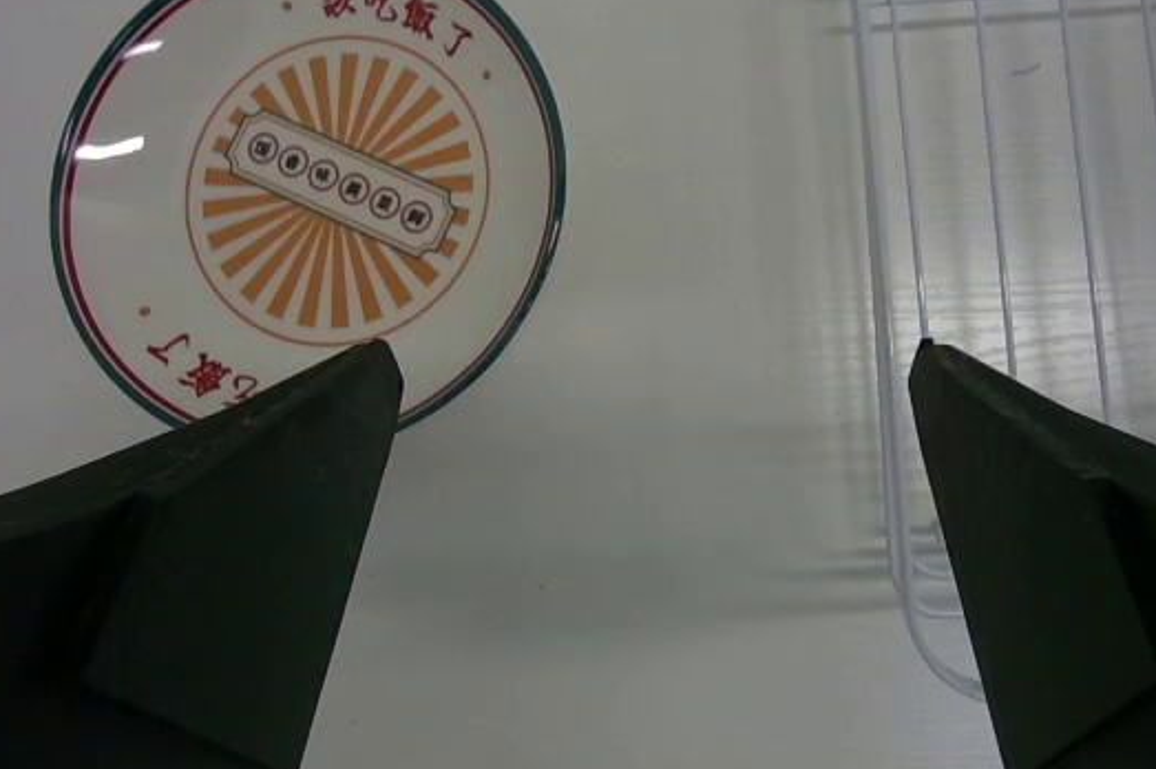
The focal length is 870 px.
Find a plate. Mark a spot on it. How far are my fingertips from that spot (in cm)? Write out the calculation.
Where the fingertips would meet: pixel (649, 365), depth: about 14.9 cm
Plate: pixel (310, 157), depth: about 34.3 cm
Forward = object depth - fingertip depth = 34.3 - 14.9 = 19.4 cm
Right of the fingertips: about -14.4 cm
Down from the fingertips: about -5.8 cm
Straight-line distance = sqrt(forward^2 + right^2 + down^2) = sqrt(19.4^2 + (-14.4)^2 + (-5.8)^2) = 24.8 cm
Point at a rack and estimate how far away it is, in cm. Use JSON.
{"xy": [1119, 34], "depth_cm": 33.4}
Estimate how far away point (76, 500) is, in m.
0.082
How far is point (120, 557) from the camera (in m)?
0.078
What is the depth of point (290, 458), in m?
0.111
